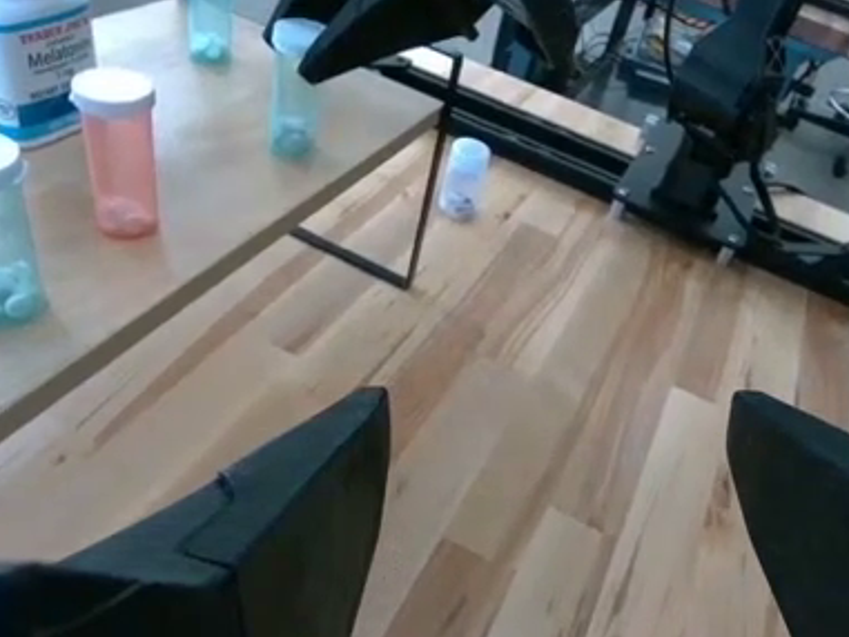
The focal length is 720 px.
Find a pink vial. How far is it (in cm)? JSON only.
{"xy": [114, 96], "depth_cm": 24.9}
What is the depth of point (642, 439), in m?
0.47
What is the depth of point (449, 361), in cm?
48.4
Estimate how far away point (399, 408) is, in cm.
44.2
